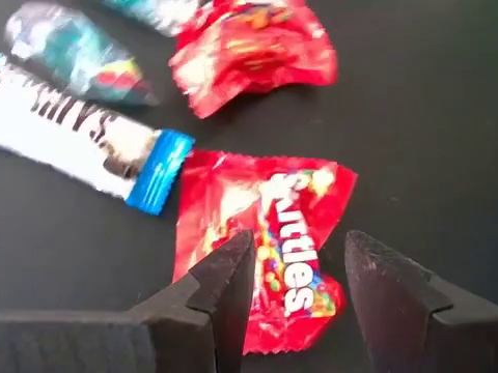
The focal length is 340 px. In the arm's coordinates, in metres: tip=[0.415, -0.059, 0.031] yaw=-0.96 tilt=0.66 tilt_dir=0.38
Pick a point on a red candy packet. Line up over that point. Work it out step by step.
Red candy packet: pixel (278, 196)
Where the gripper would land: (289, 254)
Offset right in the image ≈ -0.005 m
Offset up in the image ≈ 0.023 m
Image right, in the arm's axes = (cos(yaw), sin(yaw)) = (cos(-0.96), sin(-0.96)) = (0.574, -0.819)
Image up, in the arm's axes = (-sin(yaw), cos(yaw)) = (0.819, 0.574)
Move = offset right * image right + offset up * image up = -0.005 * (0.574, -0.819) + 0.023 * (0.819, 0.574) = (0.016, 0.017) m
New position = tip + move = (0.415, -0.059) + (0.016, 0.017) = (0.431, -0.042) m
Distance to move = sqrt(0.016^2 + 0.017^2) = 0.023 m
Lined up already (within 0.02 m)? 0.023 >= 0.02, so no
